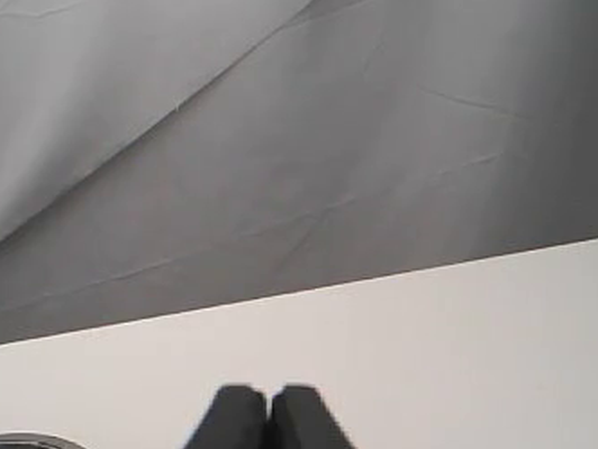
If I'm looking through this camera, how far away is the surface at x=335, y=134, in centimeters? Maybe 120.8 centimeters.
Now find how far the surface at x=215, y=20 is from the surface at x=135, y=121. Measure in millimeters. They're about 171 millimeters apart.
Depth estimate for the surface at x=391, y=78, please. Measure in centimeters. Estimated at 118.1 centimeters.
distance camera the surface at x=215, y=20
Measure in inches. Depth: 44.9 inches.
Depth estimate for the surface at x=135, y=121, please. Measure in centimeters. I'd say 118.3 centimeters.
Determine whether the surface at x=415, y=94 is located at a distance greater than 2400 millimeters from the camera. no
